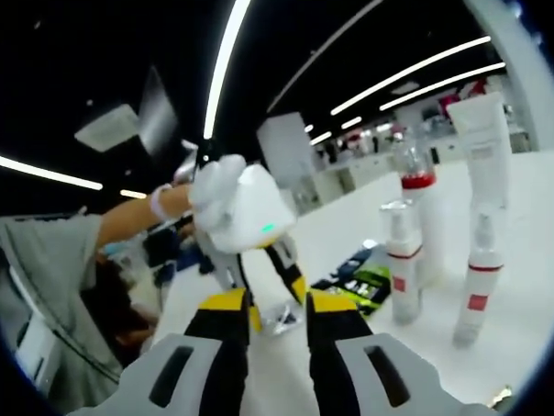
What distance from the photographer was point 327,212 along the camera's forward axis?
669 mm

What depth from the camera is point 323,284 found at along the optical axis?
26.9 cm

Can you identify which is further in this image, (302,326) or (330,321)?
(302,326)

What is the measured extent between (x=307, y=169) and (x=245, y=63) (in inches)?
106.61

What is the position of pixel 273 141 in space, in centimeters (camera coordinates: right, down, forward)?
(-8.1, -159.9, 453.3)

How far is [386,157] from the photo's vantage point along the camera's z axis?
2317 mm

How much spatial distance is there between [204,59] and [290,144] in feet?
9.510

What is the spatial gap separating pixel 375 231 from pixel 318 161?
170.34 inches

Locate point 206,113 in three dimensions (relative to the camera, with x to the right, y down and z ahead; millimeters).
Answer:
(-1312, -1756, 3159)

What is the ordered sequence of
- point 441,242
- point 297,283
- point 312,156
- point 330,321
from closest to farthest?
point 330,321, point 441,242, point 297,283, point 312,156

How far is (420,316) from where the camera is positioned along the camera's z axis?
0.131m

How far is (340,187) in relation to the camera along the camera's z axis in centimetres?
357.5

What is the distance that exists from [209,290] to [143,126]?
1009mm

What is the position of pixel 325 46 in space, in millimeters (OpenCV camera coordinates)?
(735, -2509, 2182)

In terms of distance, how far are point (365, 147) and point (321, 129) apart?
119.7 centimetres

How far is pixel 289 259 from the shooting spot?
225 mm

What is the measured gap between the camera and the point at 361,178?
9.325 ft

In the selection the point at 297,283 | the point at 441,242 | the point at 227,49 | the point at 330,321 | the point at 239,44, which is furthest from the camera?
the point at 239,44

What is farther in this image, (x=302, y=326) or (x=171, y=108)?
(x=171, y=108)

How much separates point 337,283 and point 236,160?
217mm

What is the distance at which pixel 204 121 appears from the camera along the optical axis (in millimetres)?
3649

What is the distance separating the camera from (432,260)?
156mm

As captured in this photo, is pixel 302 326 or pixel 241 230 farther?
pixel 302 326
